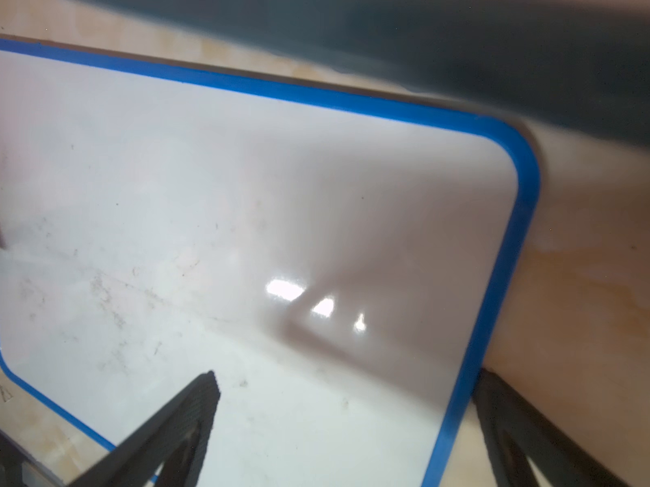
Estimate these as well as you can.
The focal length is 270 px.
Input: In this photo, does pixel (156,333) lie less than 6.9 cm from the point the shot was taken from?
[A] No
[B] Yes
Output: A
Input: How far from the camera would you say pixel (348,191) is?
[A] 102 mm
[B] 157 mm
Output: A
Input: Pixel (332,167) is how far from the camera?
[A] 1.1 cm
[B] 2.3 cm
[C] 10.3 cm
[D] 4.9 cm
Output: C
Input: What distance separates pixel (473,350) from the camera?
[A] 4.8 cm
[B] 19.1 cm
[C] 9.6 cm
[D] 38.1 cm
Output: C
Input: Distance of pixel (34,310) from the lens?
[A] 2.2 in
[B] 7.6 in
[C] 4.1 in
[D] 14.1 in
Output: B
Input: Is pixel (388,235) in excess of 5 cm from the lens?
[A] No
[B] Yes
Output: B
